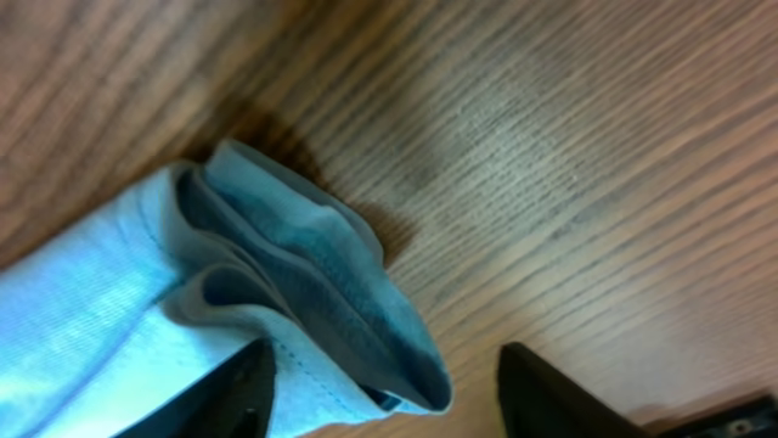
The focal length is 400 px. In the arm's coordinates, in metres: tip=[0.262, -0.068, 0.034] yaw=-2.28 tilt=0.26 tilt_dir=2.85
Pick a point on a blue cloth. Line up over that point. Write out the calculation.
Blue cloth: at (223, 259)
Spot straight below the gripper: (375, 281)
Gap right in the image ≈ -0.040 m
Gap up in the image ≈ 0.014 m
Image right, in the arm's axes = (cos(yaw), sin(yaw)) = (cos(-2.28), sin(-2.28)) = (-0.651, -0.759)
Image up, in the arm's axes = (-sin(yaw), cos(yaw)) = (0.759, -0.651)
Move = gap right × image right + gap up × image up = -0.040 × (-0.651, -0.759) + 0.014 × (0.759, -0.651) = (0.037, 0.021) m
New position = tip + move = (0.262, -0.068) + (0.037, 0.021) = (0.299, -0.047) m
Length of the move = √(0.037² + 0.021²) = 0.043 m
Lined up before moving (within 0.02 m)? 0.043 ≥ 0.02, so no
